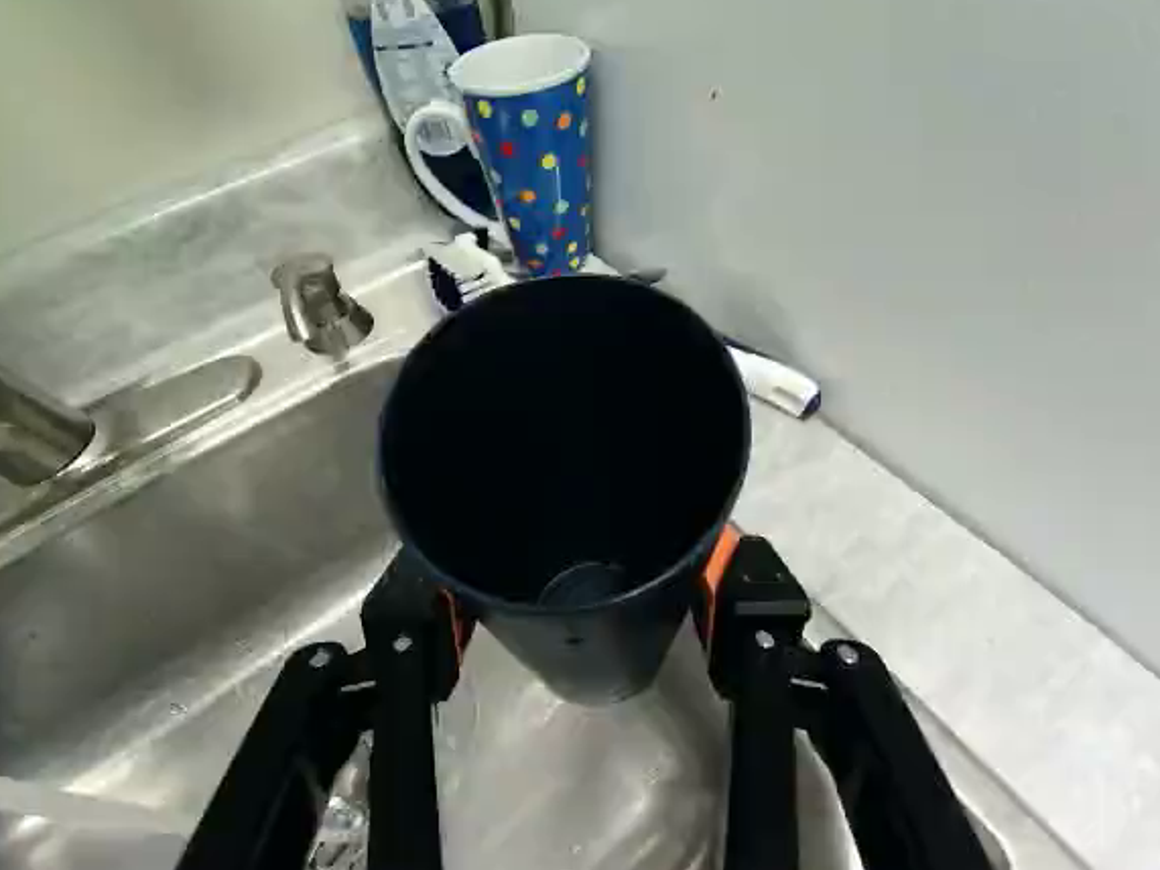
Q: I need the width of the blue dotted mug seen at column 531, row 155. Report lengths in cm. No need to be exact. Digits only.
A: 12
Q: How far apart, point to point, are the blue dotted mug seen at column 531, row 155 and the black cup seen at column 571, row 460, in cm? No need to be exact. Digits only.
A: 24
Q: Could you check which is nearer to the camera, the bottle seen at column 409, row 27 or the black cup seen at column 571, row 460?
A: black cup
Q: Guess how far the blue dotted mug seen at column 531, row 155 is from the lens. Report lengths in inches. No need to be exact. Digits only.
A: 12
